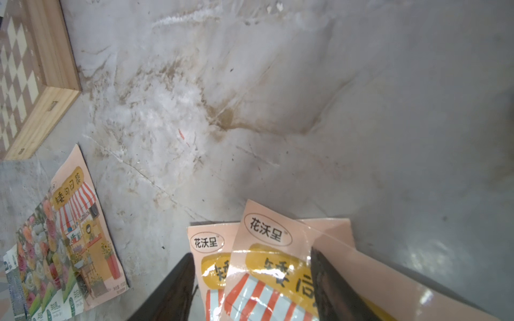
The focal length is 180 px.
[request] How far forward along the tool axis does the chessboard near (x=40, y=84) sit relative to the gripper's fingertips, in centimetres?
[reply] About 13.0 cm along the axis.
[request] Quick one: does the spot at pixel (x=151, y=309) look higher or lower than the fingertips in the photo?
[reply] In the photo, the spot at pixel (x=151, y=309) appears lower than the fingertips.
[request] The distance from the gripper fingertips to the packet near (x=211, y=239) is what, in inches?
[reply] Close to 1.8 in.
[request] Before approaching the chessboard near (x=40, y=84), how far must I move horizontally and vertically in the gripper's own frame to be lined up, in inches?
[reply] Shift 8.6 in left and 2.8 in up.
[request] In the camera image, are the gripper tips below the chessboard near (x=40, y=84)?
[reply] Yes.
